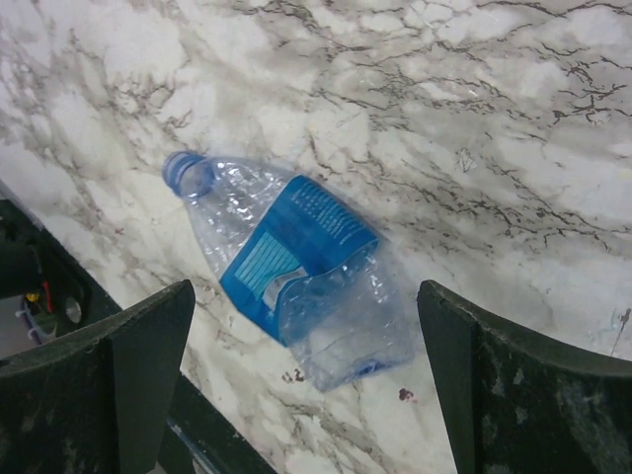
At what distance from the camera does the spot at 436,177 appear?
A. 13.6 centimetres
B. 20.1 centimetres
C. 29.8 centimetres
B
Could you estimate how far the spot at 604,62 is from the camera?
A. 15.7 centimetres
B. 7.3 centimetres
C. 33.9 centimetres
A
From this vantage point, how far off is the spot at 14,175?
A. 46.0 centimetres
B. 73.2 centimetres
A
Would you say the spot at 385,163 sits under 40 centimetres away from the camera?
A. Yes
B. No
A
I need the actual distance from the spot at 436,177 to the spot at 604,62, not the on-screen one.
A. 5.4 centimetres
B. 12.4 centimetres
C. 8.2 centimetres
C
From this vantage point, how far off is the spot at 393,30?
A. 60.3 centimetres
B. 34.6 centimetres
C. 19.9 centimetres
C
